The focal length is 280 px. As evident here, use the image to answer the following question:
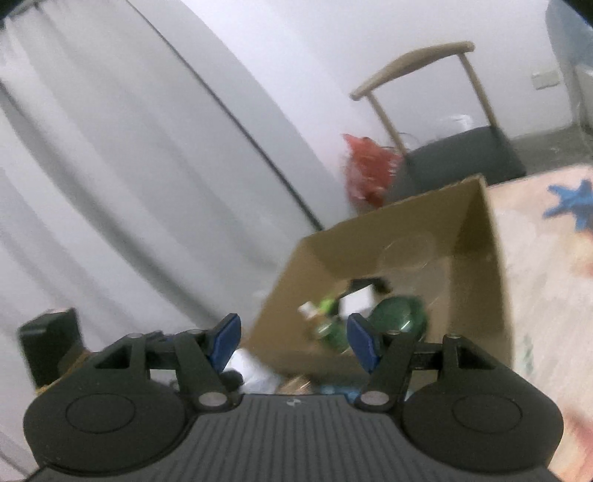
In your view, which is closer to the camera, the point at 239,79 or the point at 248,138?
the point at 239,79

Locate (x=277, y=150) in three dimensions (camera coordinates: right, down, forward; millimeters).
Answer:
(-97, -528, 1354)

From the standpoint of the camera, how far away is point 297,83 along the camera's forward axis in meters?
1.221

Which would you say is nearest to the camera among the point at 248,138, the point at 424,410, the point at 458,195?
the point at 424,410

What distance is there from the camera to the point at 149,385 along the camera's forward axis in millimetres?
56

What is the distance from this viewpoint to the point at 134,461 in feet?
0.106

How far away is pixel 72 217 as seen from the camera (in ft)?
2.566

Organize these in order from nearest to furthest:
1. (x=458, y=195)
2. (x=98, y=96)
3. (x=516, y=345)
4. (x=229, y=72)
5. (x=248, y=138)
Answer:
1. (x=516, y=345)
2. (x=458, y=195)
3. (x=98, y=96)
4. (x=229, y=72)
5. (x=248, y=138)

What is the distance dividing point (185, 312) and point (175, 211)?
0.440 meters

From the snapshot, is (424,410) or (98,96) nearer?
(424,410)

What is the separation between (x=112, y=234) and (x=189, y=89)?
0.820 meters

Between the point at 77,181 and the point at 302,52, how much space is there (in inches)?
52.22

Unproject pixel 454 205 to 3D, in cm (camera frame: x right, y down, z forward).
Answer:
(20.6, -6.3, 31.6)

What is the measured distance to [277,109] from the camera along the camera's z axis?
3.778 feet

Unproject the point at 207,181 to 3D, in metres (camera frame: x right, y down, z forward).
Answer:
(-0.421, -0.341, 1.233)

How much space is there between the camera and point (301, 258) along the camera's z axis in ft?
1.518

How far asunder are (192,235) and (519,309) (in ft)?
3.916

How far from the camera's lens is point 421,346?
0.285 ft

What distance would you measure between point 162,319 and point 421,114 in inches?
67.22

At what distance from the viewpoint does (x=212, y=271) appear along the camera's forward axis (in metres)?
1.188

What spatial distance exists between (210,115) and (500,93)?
5.048 feet

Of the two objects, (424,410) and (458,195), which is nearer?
(424,410)

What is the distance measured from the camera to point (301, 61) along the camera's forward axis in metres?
1.263
